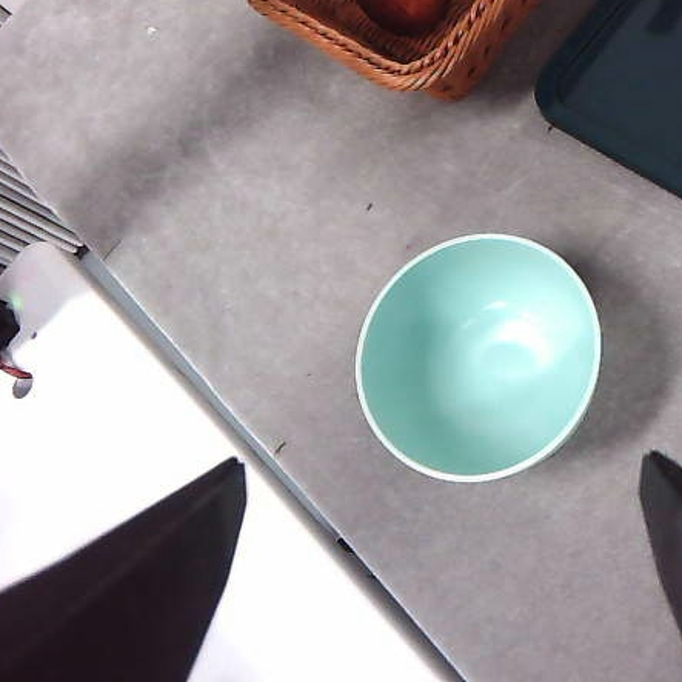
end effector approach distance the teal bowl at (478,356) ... 23.6 centimeters
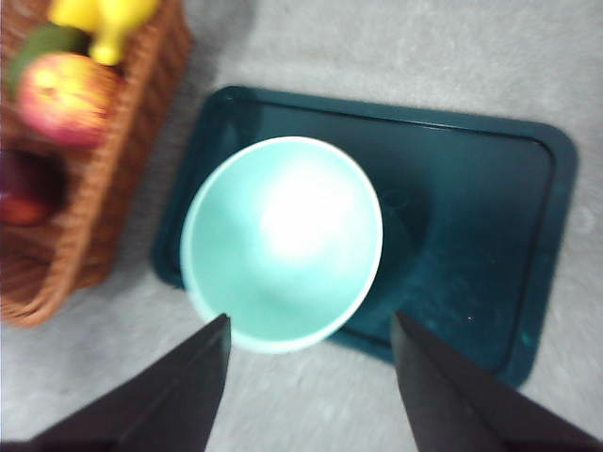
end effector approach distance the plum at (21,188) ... 20.7 centimeters
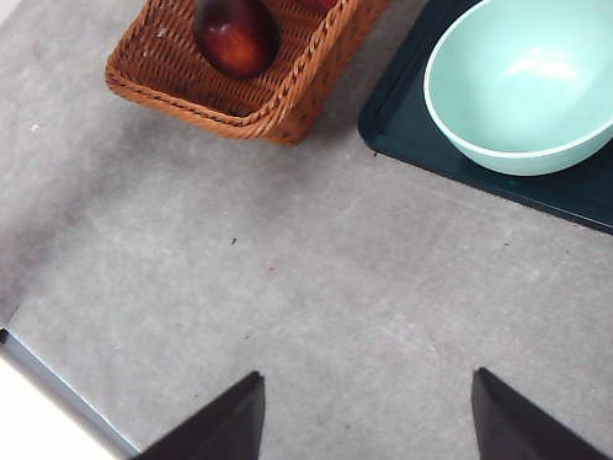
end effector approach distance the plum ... 34.0 centimeters
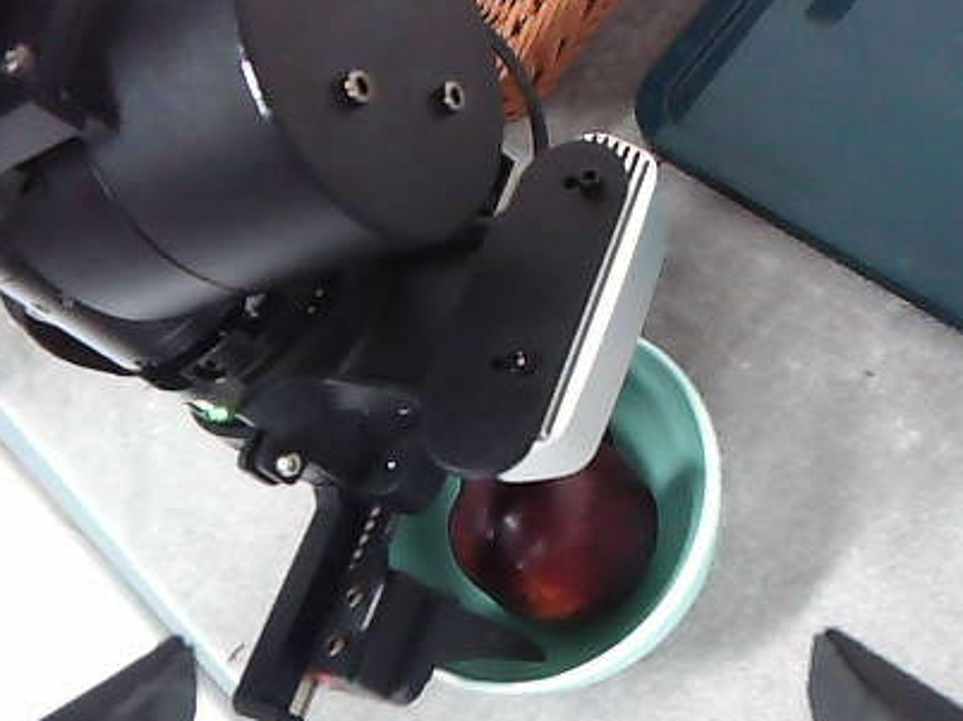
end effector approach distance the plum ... 16.8 centimeters
